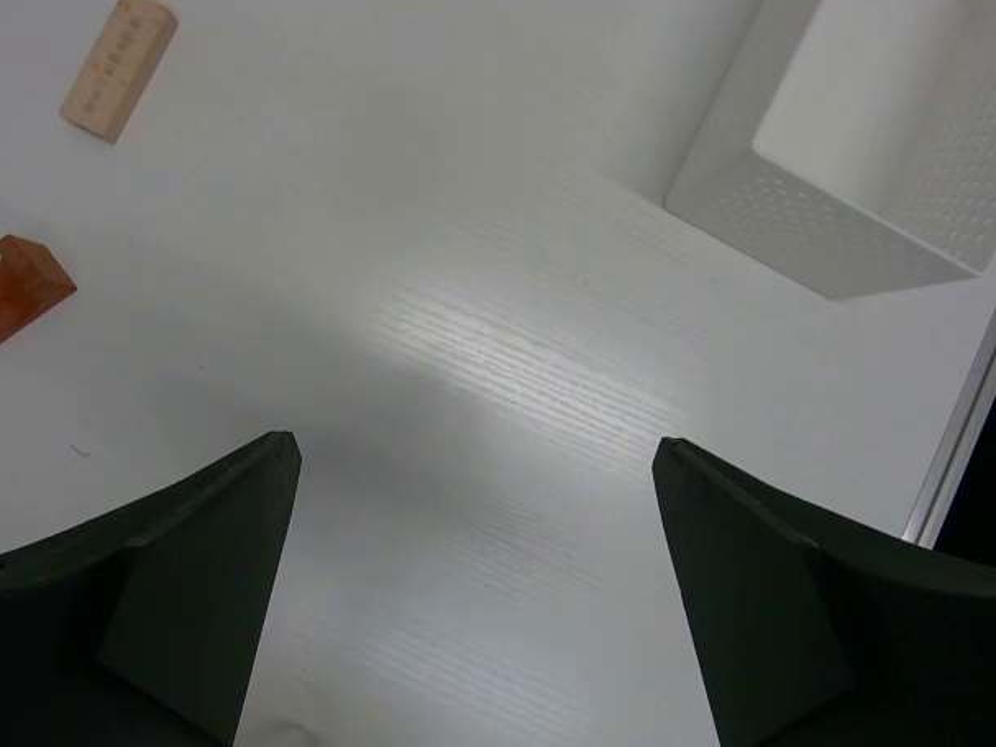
To slip past the white perforated tray near (840, 163) without contact, should the gripper travel along the right or left part of the frame? Answer: left
Sweeping a ruler's edge top-to-bottom across the picture, which object does it meet first, the tan rectangle or the reddish-brown arch? Answer: the tan rectangle
